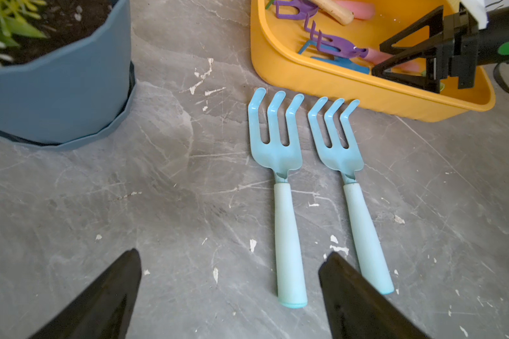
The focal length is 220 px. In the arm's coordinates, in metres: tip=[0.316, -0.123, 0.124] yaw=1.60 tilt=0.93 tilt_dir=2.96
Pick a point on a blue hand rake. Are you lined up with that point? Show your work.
Blue hand rake: pixel (275, 157)
Going straight down, the gripper lands at: (193, 254)
Offset right in the picture ≈ 0.088 m
Offset up in the picture ≈ 0.093 m
Picture right, in the arm's axes = (cos(yaw), sin(yaw)) = (cos(1.60), sin(1.60)) = (-0.029, 1.000)
Picture up, in the arm's axes = (-sin(yaw), cos(yaw)) = (-1.000, -0.029)
Move = offset right × picture right + offset up × picture up = 0.088 × (-0.029, 1.000) + 0.093 × (-1.000, -0.029) = (-0.096, 0.085) m
Goal = tip + move = (0.316, -0.123) + (-0.096, 0.085) = (0.220, -0.038) m
Length of the move = √((-0.096)² + 0.085²) = 0.128 m
Lined up (within 0.02 m)? 0.128 ≥ 0.02, so no
